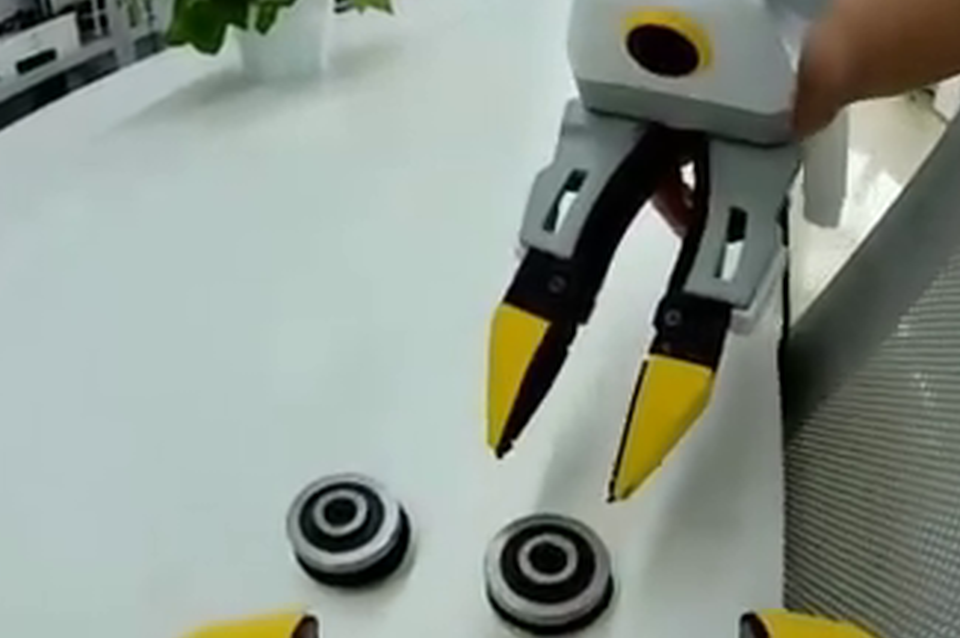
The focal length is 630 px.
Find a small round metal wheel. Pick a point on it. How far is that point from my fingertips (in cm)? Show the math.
Where the fingertips would meet: at (574, 628), depth ~ 11.6 cm
Small round metal wheel: at (550, 568), depth ~ 19.4 cm
Forward = object depth - fingertip depth = 19.4 - 11.6 = 7.8 cm
Right of the fingertips ~ -0.5 cm
Down from the fingertips ~ 1.7 cm
Straight-line distance = sqrt(forward**2 + right**2 + down**2) = sqrt(7.8**2 + (-0.5)**2 + 1.7**2) = 8.0 cm
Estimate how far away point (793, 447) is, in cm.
30.9
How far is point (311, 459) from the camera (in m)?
0.248
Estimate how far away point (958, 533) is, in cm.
19.1
